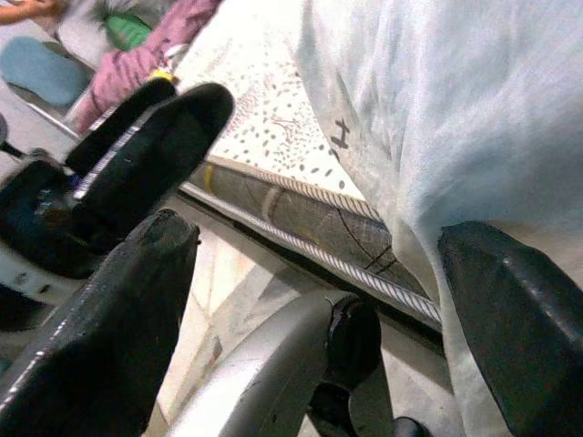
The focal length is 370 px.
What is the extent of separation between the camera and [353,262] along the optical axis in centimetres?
31.8

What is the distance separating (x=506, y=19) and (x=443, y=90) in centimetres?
1.9

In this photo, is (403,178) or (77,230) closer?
(403,178)

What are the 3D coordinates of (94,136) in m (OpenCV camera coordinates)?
(-0.102, -0.040, 0.191)

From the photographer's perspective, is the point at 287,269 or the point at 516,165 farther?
the point at 287,269

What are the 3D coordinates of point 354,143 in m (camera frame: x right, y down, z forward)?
(0.043, -0.048, 0.253)

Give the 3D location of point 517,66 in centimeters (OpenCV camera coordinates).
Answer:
(5.0, -3.3, 8.2)

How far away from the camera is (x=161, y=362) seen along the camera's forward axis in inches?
2.96

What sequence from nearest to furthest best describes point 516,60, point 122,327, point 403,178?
point 122,327 → point 516,60 → point 403,178

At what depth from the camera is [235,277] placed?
0.954m

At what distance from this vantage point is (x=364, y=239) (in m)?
0.267

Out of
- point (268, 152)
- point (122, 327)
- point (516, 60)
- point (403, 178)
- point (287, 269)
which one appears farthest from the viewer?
point (287, 269)

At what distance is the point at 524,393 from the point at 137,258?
0.075 metres

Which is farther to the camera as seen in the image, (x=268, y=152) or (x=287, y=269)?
(x=287, y=269)

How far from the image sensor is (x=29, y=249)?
0.491 feet

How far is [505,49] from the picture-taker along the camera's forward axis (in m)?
0.083

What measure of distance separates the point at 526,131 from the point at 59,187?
171 millimetres

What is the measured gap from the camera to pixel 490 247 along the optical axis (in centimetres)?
7.8

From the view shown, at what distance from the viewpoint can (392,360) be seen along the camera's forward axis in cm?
68.4

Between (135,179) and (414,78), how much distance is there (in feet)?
0.353

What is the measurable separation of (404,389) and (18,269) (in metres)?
0.650

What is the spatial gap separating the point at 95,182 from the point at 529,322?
140 mm

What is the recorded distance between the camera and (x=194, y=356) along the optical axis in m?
0.899
